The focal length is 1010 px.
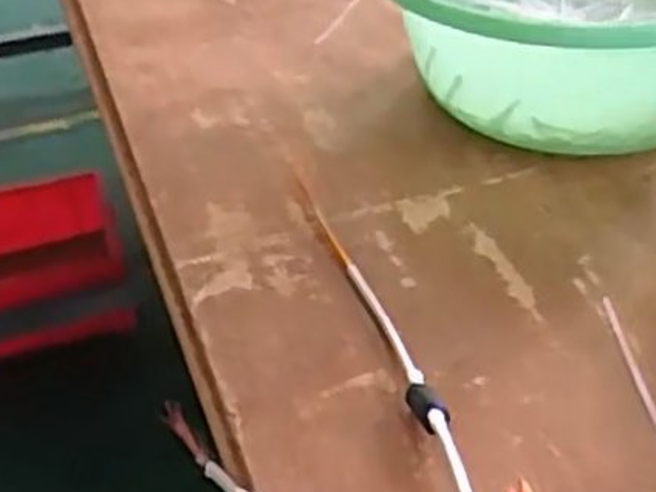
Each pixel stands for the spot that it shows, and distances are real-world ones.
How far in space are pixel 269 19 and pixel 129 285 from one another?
76.9 centimetres

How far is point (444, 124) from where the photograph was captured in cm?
75.1

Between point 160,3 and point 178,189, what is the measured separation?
31.3cm

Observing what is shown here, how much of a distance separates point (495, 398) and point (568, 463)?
2.30 inches

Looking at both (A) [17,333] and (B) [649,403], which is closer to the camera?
(B) [649,403]

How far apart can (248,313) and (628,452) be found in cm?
23.9

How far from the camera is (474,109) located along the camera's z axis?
2.294 ft

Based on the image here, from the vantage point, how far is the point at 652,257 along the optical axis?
583 millimetres

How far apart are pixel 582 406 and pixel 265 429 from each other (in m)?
0.163

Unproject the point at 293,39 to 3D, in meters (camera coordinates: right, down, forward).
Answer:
(-0.023, -0.168, 0.875)

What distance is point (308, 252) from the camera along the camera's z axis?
25.08 inches

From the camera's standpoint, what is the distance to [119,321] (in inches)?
63.07

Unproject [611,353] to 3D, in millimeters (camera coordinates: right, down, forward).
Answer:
(155, 58, 533)

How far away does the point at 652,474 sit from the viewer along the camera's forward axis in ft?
1.514

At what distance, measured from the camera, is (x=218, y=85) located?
827 mm

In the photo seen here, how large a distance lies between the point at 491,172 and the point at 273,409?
0.798 feet

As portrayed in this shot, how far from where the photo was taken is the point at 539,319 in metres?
0.564

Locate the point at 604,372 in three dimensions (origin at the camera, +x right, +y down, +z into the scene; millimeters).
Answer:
(147, 67, 522)

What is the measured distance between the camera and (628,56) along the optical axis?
1.948 feet
